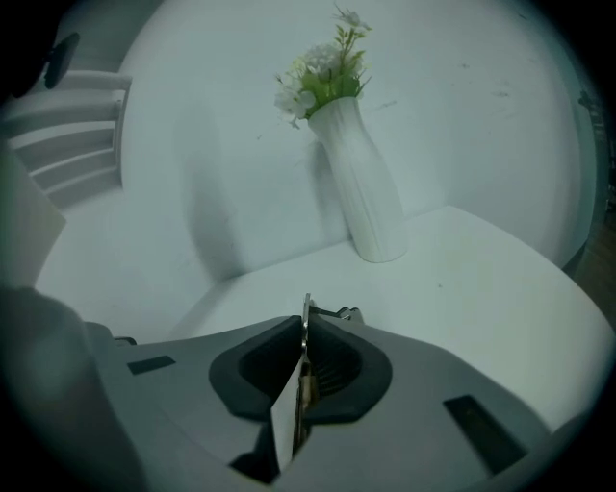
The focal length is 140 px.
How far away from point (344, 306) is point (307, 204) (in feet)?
0.80

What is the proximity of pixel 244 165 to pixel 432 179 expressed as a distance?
1.483ft

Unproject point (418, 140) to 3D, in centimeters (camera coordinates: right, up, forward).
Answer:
(23.3, 21.9, 22.3)

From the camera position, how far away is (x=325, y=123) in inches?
6.18

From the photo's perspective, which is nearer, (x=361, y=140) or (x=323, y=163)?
(x=361, y=140)

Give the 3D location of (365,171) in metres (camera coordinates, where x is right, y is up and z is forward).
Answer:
(0.075, 0.095, 0.172)

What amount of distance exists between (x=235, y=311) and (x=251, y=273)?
16.9cm

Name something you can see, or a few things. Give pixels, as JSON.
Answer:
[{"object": "metal clip", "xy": [332, 313]}]

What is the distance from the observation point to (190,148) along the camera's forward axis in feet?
1.11

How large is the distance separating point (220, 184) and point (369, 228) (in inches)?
16.19

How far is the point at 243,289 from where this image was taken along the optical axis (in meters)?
0.39

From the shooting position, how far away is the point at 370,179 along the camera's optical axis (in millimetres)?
174

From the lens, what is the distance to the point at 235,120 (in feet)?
0.93

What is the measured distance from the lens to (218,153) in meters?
0.33

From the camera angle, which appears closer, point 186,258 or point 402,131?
point 402,131

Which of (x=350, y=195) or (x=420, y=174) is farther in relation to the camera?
(x=420, y=174)

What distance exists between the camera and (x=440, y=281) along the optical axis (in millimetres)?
136

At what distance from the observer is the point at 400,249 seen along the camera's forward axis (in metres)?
0.20
